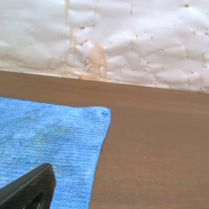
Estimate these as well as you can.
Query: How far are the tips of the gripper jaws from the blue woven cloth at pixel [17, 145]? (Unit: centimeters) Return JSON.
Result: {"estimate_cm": 30.7}
